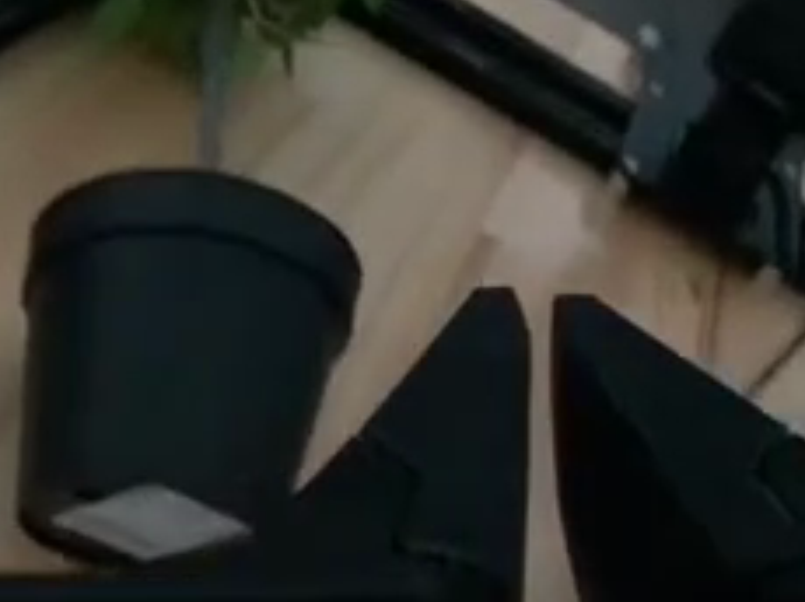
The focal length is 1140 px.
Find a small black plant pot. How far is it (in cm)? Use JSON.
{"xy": [190, 281], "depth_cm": 35.3}
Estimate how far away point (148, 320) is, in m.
0.344
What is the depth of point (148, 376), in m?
0.337
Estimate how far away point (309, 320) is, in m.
0.379
